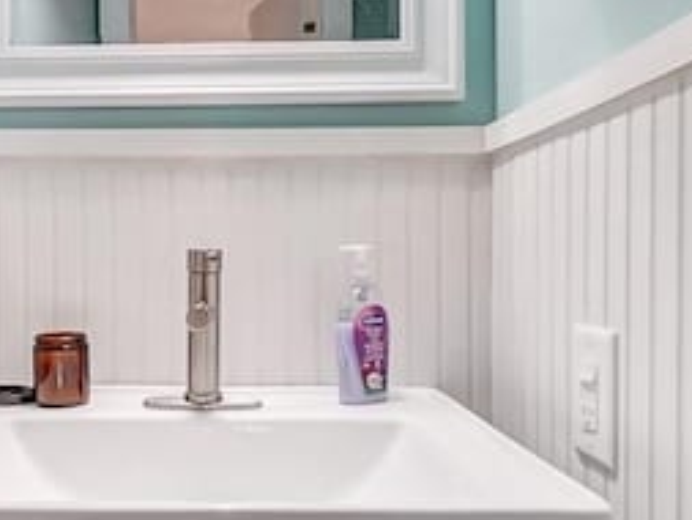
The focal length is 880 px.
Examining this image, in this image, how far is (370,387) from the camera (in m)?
1.09

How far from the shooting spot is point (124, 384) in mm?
1168

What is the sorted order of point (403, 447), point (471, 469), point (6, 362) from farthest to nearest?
point (6, 362)
point (403, 447)
point (471, 469)

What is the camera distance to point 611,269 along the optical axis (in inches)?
34.4

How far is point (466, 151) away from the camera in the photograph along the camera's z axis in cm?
120

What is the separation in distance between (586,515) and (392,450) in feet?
1.28

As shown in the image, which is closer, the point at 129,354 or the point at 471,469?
the point at 471,469

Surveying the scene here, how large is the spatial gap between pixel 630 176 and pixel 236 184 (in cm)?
53

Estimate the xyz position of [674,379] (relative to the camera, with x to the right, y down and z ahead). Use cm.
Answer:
(26, 10, 76)

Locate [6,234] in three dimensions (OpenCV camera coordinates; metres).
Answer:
(-0.47, -0.04, 1.15)

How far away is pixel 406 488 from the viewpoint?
2.94ft

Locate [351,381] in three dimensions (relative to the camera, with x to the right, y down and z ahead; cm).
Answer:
(0, 15, 109)

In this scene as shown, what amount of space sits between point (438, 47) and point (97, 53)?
1.53 feet

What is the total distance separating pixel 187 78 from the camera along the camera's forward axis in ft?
3.86

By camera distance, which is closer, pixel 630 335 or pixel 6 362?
pixel 630 335

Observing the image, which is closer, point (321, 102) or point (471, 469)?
point (471, 469)

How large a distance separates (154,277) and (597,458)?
23.5 inches

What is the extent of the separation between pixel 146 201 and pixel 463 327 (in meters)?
0.46

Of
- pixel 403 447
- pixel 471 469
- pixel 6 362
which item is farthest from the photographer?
pixel 6 362

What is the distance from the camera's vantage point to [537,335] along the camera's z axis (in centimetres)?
106

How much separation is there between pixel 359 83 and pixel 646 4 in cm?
46

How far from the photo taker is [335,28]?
121 cm

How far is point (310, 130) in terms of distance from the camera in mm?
1179
